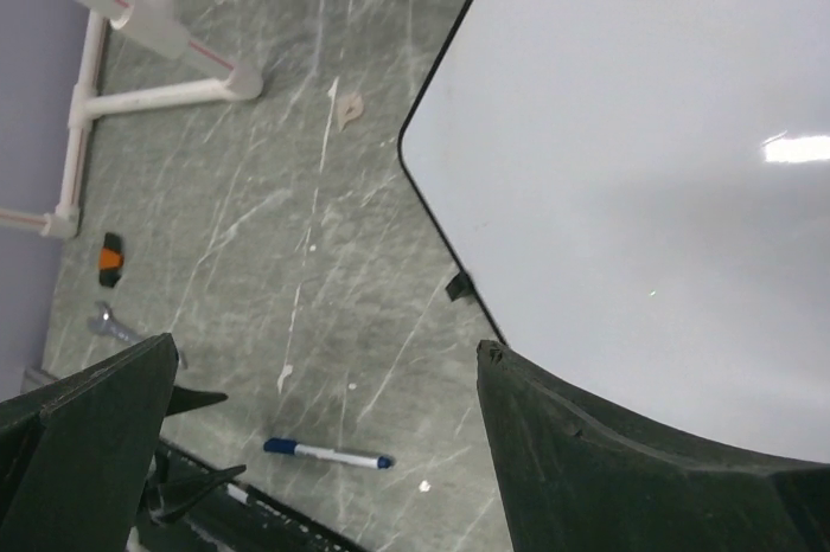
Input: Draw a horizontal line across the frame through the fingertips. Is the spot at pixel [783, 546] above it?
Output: No.
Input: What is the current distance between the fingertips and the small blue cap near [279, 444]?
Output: Looks like 391 millimeters.
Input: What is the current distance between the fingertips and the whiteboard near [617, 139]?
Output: Looks like 216 millimeters.
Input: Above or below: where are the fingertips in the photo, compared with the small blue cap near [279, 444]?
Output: In the photo, the fingertips are above the small blue cap near [279, 444].
